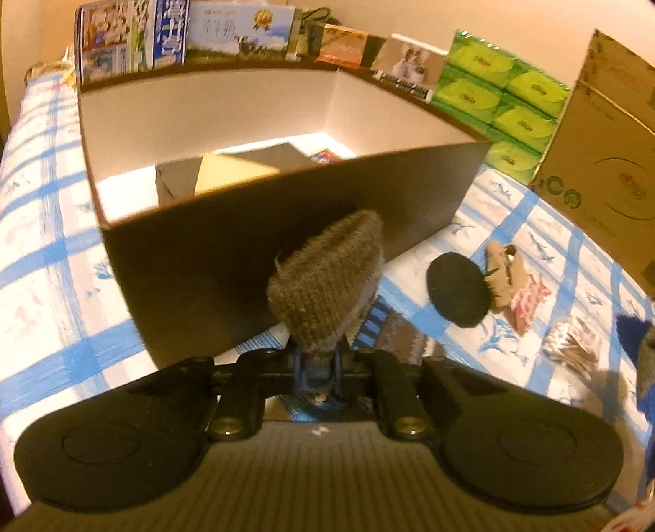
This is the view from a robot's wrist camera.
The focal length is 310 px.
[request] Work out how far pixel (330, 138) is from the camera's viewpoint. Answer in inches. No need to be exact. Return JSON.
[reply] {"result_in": 17}
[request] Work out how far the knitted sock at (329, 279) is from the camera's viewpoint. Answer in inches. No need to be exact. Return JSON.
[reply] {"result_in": 5}
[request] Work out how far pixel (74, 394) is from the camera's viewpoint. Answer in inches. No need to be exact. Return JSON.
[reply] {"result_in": 5}
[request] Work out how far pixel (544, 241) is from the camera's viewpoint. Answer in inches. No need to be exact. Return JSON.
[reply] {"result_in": 16}
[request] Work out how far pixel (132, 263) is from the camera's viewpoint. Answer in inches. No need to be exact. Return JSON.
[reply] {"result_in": 4}
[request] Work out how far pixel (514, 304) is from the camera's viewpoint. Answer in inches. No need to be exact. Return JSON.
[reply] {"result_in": 10}
